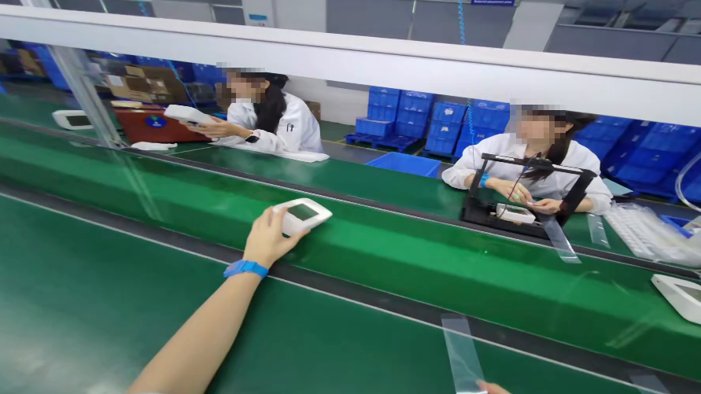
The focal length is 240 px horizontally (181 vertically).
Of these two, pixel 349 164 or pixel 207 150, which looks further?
pixel 207 150

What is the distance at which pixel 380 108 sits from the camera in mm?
3973

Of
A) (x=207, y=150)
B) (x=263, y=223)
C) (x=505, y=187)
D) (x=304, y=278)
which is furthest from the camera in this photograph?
(x=207, y=150)

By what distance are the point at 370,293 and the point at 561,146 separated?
78.3 cm

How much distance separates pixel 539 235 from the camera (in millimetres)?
586

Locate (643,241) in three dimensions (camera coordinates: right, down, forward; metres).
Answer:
(0.872, 0.182, 0.557)

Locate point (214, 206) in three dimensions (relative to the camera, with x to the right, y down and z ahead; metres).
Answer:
(-0.572, 0.049, 1.252)

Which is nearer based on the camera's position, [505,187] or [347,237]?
[347,237]

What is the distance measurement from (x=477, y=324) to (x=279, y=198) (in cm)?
95.9

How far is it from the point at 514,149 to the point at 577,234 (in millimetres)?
426

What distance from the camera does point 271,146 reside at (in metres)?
1.12

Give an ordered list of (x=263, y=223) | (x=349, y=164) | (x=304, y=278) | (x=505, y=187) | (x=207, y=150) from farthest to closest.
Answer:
(x=207, y=150) → (x=349, y=164) → (x=505, y=187) → (x=263, y=223) → (x=304, y=278)

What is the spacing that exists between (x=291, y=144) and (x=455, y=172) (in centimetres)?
75.5

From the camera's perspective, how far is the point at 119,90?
18.002 feet

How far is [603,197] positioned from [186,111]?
1460 millimetres

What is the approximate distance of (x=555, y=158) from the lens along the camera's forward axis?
25.97 inches

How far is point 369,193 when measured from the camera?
1.10 m

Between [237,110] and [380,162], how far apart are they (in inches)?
35.52

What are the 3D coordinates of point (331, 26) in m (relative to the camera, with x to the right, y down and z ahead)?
(-0.302, -3.648, 3.924)

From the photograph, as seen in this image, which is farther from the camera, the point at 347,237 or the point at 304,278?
the point at 347,237

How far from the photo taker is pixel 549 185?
0.81m

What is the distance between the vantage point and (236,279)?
45.7cm

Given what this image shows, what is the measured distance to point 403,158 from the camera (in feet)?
5.65
